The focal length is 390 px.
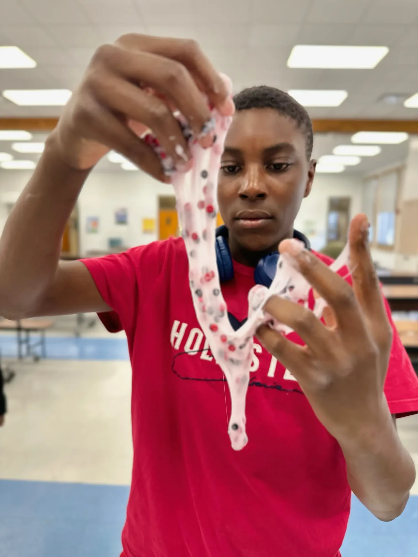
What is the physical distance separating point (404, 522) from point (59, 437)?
226 cm

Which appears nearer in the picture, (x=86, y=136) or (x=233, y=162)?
(x=86, y=136)

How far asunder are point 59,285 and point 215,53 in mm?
3525

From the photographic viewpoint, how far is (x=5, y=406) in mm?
2516

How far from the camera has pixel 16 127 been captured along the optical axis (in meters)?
5.55

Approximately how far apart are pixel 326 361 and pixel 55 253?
0.45 m

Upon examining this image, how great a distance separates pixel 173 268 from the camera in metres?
0.83

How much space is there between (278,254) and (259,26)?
308 cm

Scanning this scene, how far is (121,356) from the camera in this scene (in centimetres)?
458

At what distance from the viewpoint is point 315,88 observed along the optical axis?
4324mm

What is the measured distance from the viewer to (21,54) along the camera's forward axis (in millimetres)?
3602

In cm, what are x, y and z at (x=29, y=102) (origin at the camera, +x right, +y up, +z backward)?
(-229, 224, -493)

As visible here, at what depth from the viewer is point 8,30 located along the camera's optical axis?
3.17 m

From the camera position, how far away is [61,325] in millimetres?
6207

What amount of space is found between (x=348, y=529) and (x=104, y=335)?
4299mm

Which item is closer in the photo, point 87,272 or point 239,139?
point 239,139

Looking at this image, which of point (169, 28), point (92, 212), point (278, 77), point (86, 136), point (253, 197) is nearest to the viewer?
point (86, 136)

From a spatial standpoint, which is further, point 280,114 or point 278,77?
point 278,77

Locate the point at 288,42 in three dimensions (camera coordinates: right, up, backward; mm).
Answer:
(683, 2022, -3320)

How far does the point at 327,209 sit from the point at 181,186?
9.97 m

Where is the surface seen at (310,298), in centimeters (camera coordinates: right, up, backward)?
(19, -4, -72)

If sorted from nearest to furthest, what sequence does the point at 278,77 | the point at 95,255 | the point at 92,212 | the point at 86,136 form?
the point at 86,136 → the point at 278,77 → the point at 95,255 → the point at 92,212

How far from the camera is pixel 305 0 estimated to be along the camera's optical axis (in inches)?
108
